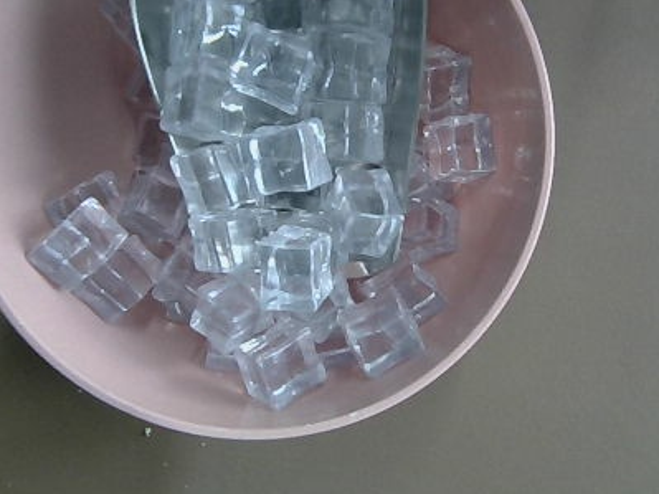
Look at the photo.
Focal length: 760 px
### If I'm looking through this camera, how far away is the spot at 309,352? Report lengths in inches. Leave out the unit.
11.1

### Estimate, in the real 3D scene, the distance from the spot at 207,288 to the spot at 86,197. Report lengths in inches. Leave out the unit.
2.5

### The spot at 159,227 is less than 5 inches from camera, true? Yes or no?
no

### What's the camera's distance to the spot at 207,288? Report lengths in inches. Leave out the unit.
10.8

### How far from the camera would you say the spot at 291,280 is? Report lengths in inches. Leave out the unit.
10.3

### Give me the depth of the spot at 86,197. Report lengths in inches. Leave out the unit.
11.7

